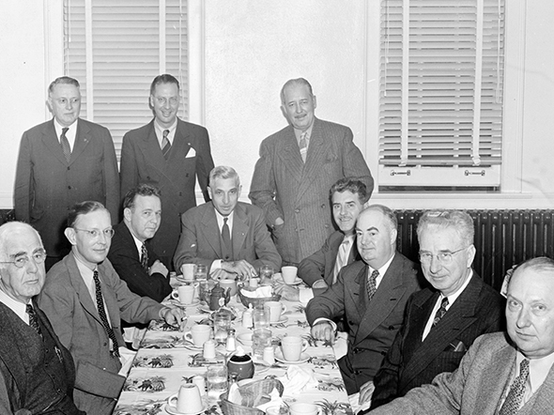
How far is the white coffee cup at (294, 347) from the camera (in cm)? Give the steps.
Endpoints: (293, 335), (293, 362)
Physical size ~ 12.3 cm
Size in the image = 362 - 335 = 27 px
Focal length ~ 840 px
Distance = focal length * physical size / size in the image = 840 * 12.3 / 27 = 382.7 cm
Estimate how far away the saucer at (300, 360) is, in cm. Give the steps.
Endpoints: (274, 354), (309, 359)
Physical size ~ 16.0 cm
Size in the image = sqrt((309 - 274)**2 + (359 - 354)**2) = 35 px
Distance = focal length * physical size / size in the image = 840 * 16.0 / 35 = 384.0 cm
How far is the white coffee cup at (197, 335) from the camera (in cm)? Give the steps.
Endpoints: (183, 335), (211, 335)
Physical size ~ 13.1 cm
Size in the image = 211 - 183 = 28 px
Distance = focal length * physical size / size in the image = 840 * 13.1 / 28 = 393.0 cm
